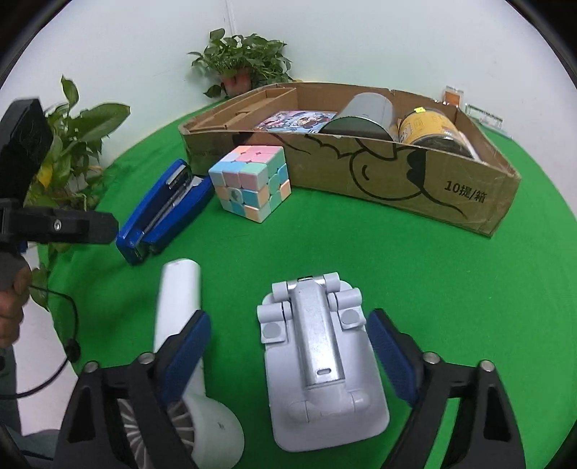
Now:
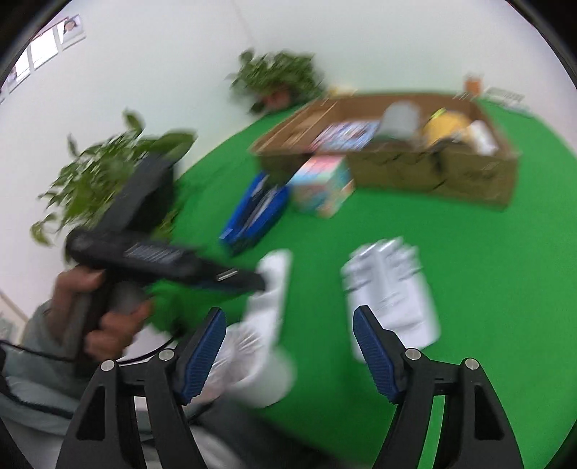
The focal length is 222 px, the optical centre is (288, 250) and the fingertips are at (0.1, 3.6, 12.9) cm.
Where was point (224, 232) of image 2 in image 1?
[127, 228]
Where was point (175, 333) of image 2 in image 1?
[69, 353]
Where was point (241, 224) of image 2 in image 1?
[148, 219]
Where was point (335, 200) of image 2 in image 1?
[269, 198]
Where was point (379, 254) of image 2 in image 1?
[321, 287]
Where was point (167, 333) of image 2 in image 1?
[63, 352]
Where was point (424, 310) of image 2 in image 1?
[372, 388]
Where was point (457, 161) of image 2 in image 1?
[448, 166]
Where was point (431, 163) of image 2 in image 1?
[410, 164]
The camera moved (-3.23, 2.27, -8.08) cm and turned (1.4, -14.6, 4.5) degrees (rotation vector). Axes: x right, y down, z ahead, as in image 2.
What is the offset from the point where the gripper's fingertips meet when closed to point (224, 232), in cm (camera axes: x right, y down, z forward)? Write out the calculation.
Match in image 1: (127, 228)
Lens distortion: too large to triangulate
Estimated depth ≈ 30.8 cm
Right of the camera ≈ -9.1 cm
Down from the camera ≈ -2.6 cm
Offset = (right, down, depth) - fingertips = (-9.1, -2.6, 30.8) - (0.1, 3.6, 12.9) = (-9.2, -6.2, 17.9) cm
If I closed now, would that point be between the fingertips? no
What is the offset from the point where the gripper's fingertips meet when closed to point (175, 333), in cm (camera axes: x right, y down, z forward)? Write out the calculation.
Match in image 1: (69, 353)
Lens distortion: too large to triangulate
Estimated depth ≈ 25.9 cm
Right of the camera ≈ -15.4 cm
Down from the camera ≈ 11.3 cm
Offset = (right, down, depth) - fingertips = (-15.4, 11.3, 25.9) - (0.1, 3.6, 12.9) = (-15.5, 7.7, 13.0) cm
If I closed now, would that point be between the fingertips? no
